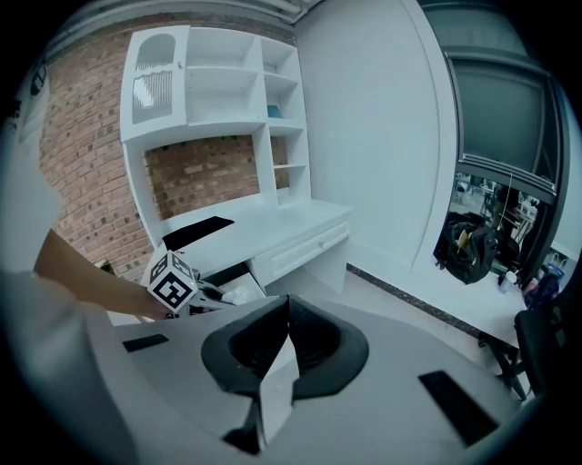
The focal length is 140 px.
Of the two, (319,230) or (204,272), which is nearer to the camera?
(204,272)

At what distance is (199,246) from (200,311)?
34.4 cm

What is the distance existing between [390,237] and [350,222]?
40.3cm

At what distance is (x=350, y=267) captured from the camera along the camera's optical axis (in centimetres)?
126.1

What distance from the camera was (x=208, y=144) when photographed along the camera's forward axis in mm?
737

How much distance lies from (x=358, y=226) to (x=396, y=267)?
44.3 cm

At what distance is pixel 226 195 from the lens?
3.029 feet

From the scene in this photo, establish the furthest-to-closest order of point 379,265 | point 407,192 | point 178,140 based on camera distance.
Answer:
point 379,265 > point 407,192 > point 178,140

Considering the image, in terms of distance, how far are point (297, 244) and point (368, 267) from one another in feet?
2.929

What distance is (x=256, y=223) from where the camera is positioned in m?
0.645

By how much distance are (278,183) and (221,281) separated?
2.847 ft

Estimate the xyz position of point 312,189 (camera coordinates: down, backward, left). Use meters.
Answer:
(-0.402, -1.314, -0.210)

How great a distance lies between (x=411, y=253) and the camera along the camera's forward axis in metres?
0.774

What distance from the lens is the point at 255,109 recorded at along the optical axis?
2.098 feet

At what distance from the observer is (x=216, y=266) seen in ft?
1.234

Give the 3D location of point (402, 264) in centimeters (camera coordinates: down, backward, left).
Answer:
(25.7, -84.3, -82.6)

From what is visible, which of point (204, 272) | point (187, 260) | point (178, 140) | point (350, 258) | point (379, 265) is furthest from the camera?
point (350, 258)

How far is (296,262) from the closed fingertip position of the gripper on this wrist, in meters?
0.479

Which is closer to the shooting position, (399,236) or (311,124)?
(399,236)

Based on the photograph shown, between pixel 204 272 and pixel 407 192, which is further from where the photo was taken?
pixel 407 192

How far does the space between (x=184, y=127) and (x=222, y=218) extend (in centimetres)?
51.7

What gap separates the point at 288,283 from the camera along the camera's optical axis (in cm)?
126.4

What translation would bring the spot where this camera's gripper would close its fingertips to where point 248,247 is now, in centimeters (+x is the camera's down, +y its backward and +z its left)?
(0.7, -35.5, 13.9)

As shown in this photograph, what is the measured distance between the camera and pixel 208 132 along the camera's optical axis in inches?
23.39

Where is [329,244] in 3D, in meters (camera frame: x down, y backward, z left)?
(0.075, -0.692, -0.199)

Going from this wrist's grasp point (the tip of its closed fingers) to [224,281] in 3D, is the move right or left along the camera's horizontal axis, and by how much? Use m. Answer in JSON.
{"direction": "left", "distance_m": 0.262}

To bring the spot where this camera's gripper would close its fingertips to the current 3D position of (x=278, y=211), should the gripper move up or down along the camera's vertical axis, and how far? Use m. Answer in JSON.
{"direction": "up", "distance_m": 0.163}
